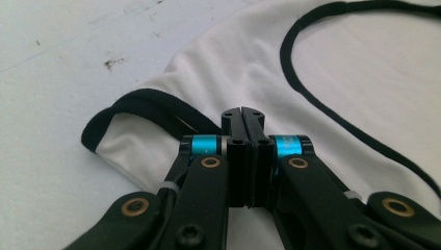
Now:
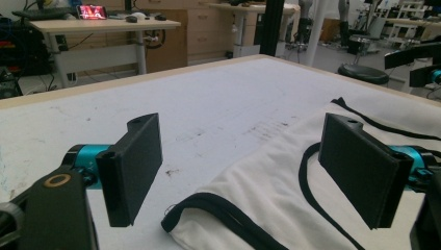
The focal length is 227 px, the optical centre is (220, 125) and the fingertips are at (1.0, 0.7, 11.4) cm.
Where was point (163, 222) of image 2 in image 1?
[83, 138]
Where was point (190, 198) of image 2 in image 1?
[122, 99]
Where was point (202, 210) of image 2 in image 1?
[137, 115]
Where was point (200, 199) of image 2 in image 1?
[135, 99]
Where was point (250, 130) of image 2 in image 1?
out of view
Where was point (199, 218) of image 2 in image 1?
[138, 129]
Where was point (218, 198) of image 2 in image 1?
[161, 94]
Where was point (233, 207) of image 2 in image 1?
[180, 105]
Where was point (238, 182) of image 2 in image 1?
[194, 70]
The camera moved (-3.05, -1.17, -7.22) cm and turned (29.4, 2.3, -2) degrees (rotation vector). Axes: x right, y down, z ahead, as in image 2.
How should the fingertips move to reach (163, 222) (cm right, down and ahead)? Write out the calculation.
Same point in image 1: (83, 138)
Lens distortion: small
With the camera's turn undone = (83, 138) rotated by (-29.4, -2.3, 2) degrees = (41, 266)
Shift in x = 41 − 163 = -122 px
Pixels from centre = 41 − 220 = -179 px
Depth = (focal length × move right − pixels from centre × move ahead) / shift = (227 × (-3.05) − (-179) × (-7.22)) / (-122) = (-692.35 − 1292.38) / (-122) = -1984.73 / (-122) = 16.3 cm
Right of the camera = (x − centre x) × depth / focal length = (163 − 220) × 16.3 / 227 = -4.1 cm
Down from the camera = (y − centre y) × depth / focal length = (222 − 125) × 16.3 / 227 = 7.0 cm
Offset = (right, down, depth) − fingertips = (-4.1, 7.0, 16.3) − (1.0, 0.7, 11.4) = (-5.1, 6.3, 4.9) cm
Would the fingertips close on that exact spot? no
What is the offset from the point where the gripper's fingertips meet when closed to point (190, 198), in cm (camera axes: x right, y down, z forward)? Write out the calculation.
Same point in image 1: (122, 99)
Lens distortion: small
With the camera's turn undone = (122, 99) rotated by (-29.4, -2.3, 2) degrees = (102, 217)
Shift in x = 102 − 190 = -88 px
Pixels from centre = 102 − 220 = -118 px
Depth = (focal length × move right − pixels from centre × move ahead) / shift = (227 × (-3.05) − (-118) × (-7.22)) / (-88) = (-692.35 − 851.96) / (-88) = -1544.31 / (-88) = 17.5 cm
Right of the camera = (x − centre x) × depth / focal length = (190 − 220) × 17.5 / 227 = -2.3 cm
Down from the camera = (y − centre y) × depth / focal length = (198 − 125) × 17.5 / 227 = 5.6 cm
Offset = (right, down, depth) − fingertips = (-2.3, 5.6, 17.5) − (1.0, 0.7, 11.4) = (-3.3, 4.9, 6.1) cm
Would the fingertips close on that exact spot? no
